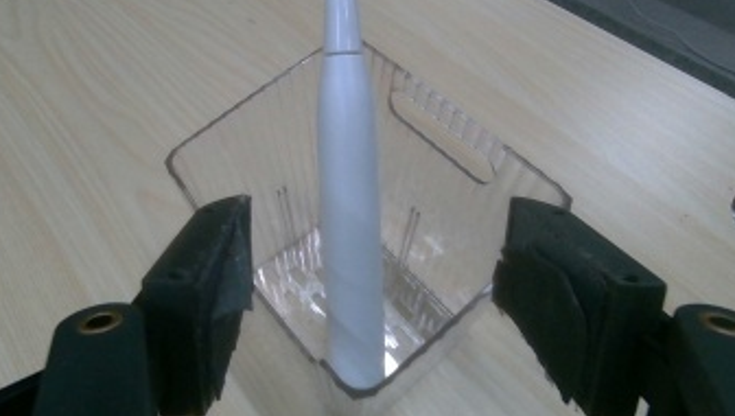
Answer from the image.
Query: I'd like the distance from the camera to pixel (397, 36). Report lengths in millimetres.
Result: It's roughly 376mm from the lens.
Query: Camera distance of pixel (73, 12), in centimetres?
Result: It's 37.8cm away.
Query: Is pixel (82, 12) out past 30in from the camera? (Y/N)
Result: N
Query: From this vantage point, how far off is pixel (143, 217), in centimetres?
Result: Looks like 27.4cm.
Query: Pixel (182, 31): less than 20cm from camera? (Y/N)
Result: N
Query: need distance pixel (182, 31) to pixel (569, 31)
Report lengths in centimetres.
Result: The distance is about 31.0cm.
